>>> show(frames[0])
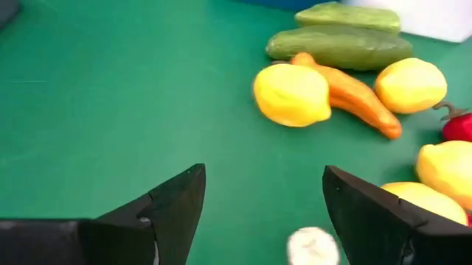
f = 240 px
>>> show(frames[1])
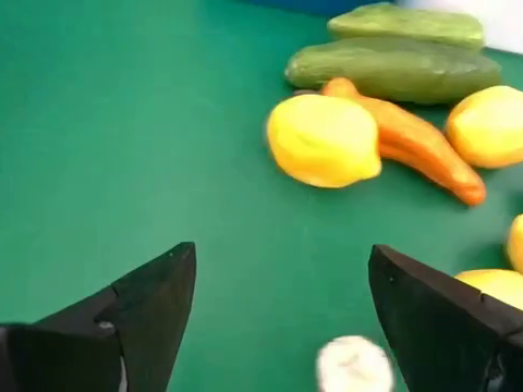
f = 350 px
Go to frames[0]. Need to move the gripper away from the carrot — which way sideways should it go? Left
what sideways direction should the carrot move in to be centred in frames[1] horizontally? Left
